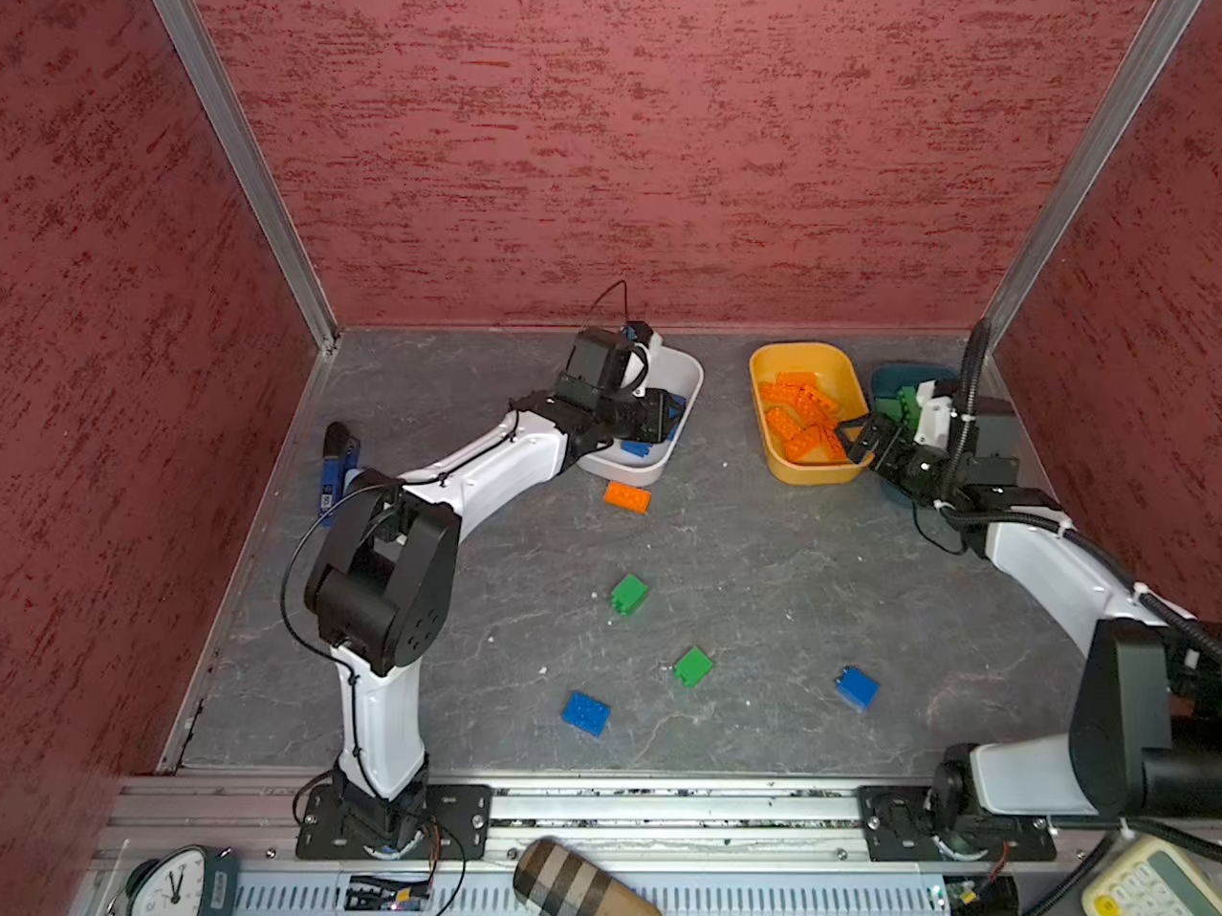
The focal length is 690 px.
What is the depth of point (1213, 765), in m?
0.43
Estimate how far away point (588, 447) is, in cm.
73.3
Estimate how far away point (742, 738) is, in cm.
81.6
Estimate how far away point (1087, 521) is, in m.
1.01
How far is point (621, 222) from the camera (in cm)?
108.7
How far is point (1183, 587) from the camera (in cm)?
84.0
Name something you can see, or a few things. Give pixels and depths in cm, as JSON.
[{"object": "green lego large", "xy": [628, 592], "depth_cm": 90.4}, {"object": "blue lego", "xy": [587, 712], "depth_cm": 81.3}, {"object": "orange lego loose", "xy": [805, 399], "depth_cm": 112.0}, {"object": "blue lego", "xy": [857, 686], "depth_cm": 85.6}, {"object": "green lego lowest", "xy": [695, 665], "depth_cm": 85.9}, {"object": "orange lego near bin", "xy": [807, 381], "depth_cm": 115.2}]
